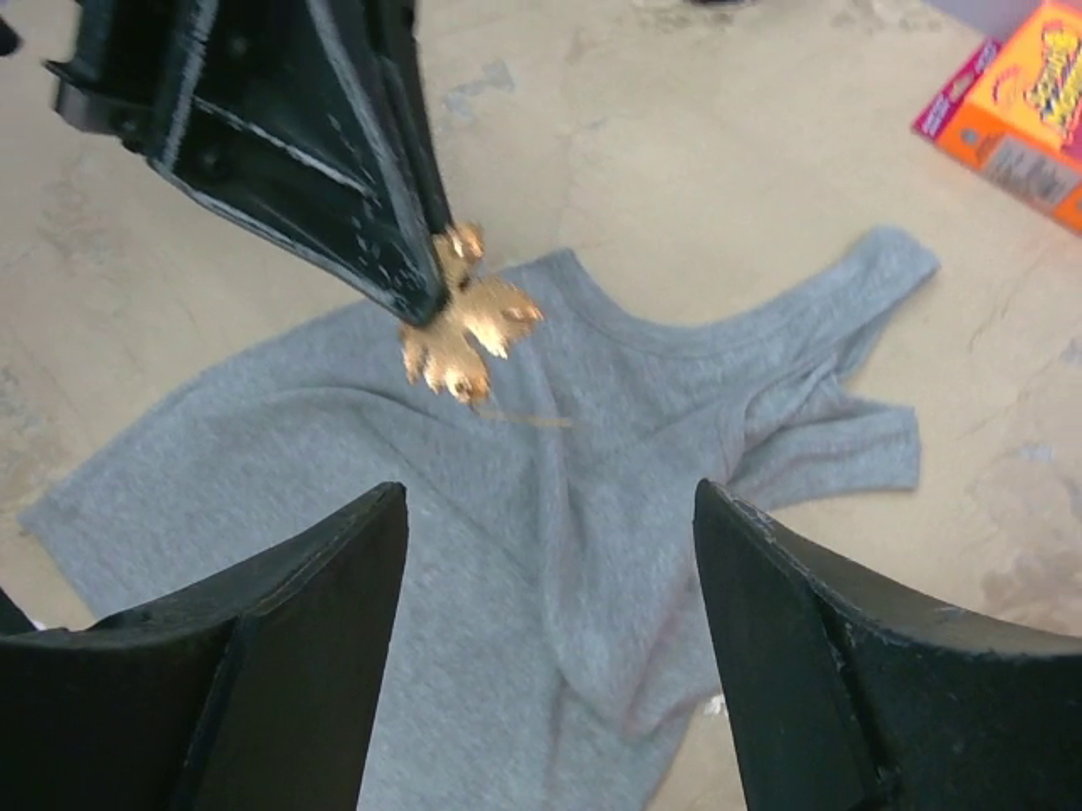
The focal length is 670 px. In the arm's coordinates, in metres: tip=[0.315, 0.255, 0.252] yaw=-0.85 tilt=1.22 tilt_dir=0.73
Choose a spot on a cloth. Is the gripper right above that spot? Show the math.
Cloth: at (761, 418)
Going straight down, the gripper lands at: (566, 582)
Offset right in the picture ≈ 0.108 m
Offset up in the picture ≈ 0.088 m
Picture right, in the arm's axes = (cos(yaw), sin(yaw)) = (cos(-0.85), sin(-0.85)) = (0.660, -0.751)
Picture up, in the arm's axes = (-sin(yaw), cos(yaw)) = (0.751, 0.660)
Move = offset right × picture right + offset up × picture up = 0.108 × (0.660, -0.751) + 0.088 × (0.751, 0.660) = (0.137, -0.023) m
Target = tip + move = (0.315, 0.255) + (0.137, -0.023) = (0.452, 0.232) m
Length of the move = √(0.137² + (-0.023)²) = 0.139 m
Lined up (within 0.02 m)? 0.139 ≥ 0.02, so no
